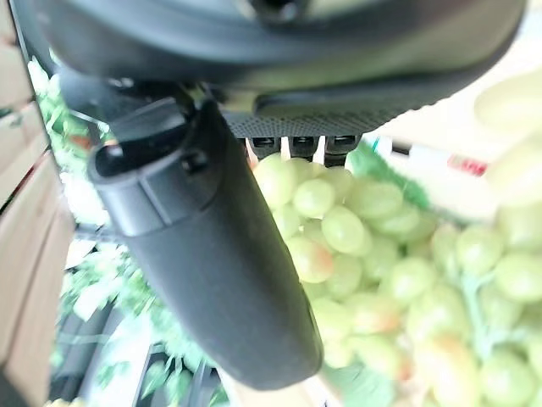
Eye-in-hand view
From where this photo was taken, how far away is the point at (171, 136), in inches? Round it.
2

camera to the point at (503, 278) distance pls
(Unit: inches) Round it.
5

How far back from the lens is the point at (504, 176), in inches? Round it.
5

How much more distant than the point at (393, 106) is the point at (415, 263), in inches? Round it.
3

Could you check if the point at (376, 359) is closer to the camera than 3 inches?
No

